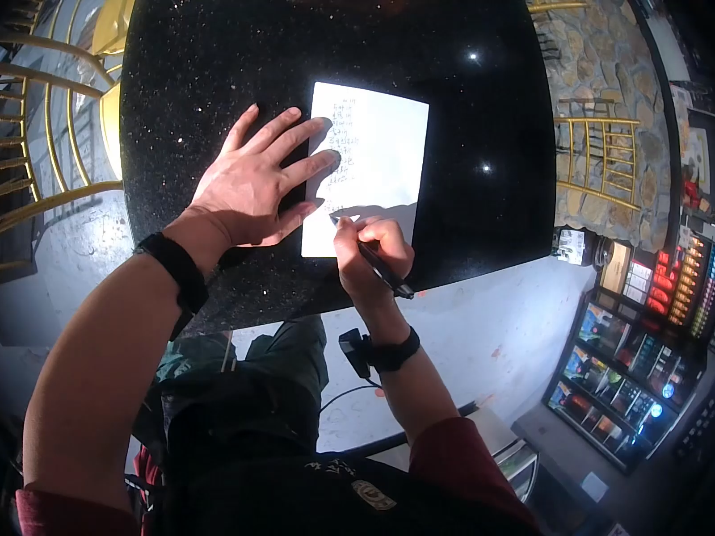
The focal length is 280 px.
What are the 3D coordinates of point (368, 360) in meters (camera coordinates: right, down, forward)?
(0.015, 0.124, 0.355)

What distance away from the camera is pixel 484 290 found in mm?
1618

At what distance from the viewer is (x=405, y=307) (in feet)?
4.857

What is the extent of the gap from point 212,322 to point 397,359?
0.241 metres

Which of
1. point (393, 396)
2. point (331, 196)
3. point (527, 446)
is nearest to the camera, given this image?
point (331, 196)

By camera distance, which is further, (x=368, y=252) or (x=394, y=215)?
(x=394, y=215)

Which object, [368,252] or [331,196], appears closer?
[368,252]

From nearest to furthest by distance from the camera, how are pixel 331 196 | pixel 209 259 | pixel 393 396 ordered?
1. pixel 209 259
2. pixel 331 196
3. pixel 393 396

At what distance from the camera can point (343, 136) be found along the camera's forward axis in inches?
11.65

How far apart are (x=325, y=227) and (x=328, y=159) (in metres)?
0.081

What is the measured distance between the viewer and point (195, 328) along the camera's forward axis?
304 millimetres

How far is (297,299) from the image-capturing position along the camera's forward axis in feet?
1.121

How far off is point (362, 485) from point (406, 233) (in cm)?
30.5

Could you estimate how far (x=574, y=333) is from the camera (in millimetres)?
2394

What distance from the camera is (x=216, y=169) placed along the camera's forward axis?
9.44 inches

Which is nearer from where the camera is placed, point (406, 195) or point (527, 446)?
point (406, 195)

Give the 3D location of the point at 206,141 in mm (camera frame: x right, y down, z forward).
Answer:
(-163, -139, 244)

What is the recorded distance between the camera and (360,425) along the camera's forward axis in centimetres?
159.7

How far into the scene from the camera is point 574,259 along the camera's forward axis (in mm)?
1604

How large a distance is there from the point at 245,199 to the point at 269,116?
10.5 cm

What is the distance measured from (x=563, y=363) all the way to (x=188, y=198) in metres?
3.664

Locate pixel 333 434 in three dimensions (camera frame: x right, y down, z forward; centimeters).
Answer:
(-15.4, 115.5, 164.4)

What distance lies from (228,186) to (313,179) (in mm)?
101
